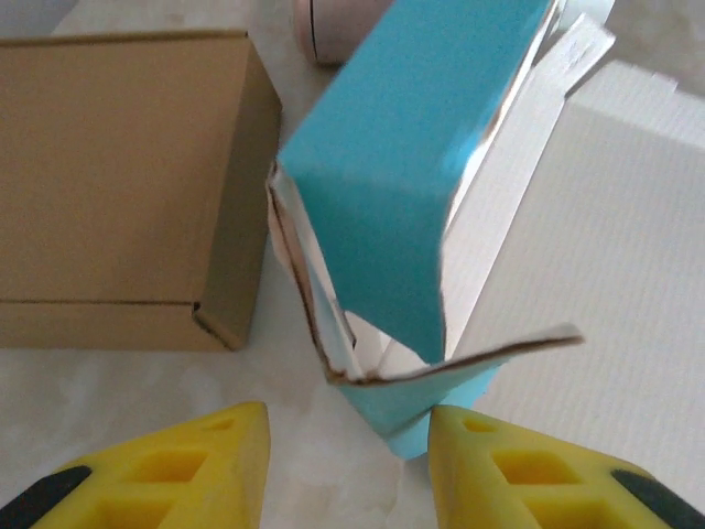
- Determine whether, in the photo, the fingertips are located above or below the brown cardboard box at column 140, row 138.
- below
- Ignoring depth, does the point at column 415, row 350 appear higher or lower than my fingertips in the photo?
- higher
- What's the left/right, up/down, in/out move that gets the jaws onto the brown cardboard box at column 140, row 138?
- left: 0.091 metres, up: 0.040 metres, forward: 0.124 metres
